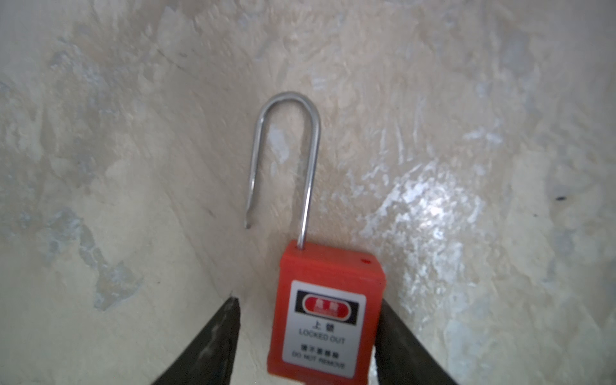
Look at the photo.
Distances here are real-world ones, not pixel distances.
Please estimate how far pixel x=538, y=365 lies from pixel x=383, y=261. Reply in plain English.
Best guess: 7.7 centimeters.
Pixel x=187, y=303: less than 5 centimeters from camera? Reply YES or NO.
NO
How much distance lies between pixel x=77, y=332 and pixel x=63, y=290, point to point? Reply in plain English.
Estimated: 2.3 centimeters.
